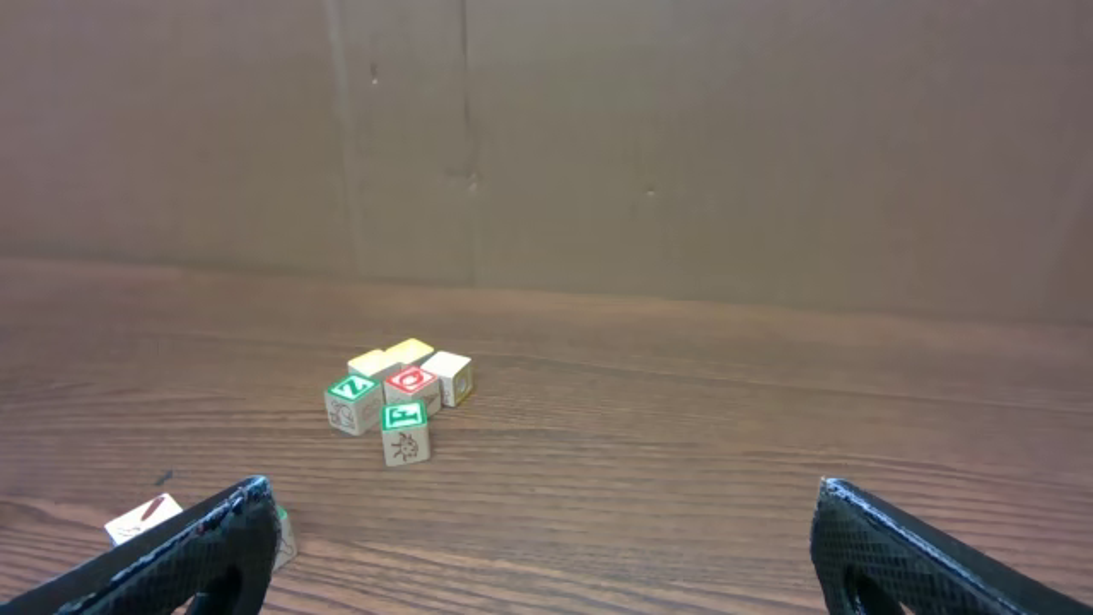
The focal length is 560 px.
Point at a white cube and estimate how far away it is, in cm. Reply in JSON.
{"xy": [354, 393], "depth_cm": 40.1}
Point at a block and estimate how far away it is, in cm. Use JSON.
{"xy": [446, 364], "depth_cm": 44.1}
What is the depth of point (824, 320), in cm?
58.7
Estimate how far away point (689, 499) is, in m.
0.350
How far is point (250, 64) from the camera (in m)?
0.602
